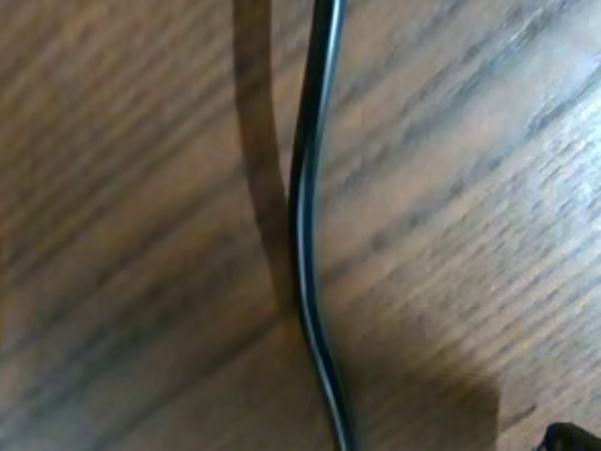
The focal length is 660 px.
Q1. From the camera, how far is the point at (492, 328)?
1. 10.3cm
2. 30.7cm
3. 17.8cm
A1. 1

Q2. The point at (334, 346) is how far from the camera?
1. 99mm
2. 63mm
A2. 1

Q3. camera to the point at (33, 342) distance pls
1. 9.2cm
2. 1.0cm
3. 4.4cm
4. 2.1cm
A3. 1

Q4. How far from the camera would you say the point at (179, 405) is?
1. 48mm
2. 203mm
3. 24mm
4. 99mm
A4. 4

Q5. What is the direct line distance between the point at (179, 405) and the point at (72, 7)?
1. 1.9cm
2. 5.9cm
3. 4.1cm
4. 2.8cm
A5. 2

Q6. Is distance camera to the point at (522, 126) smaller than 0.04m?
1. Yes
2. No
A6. 2

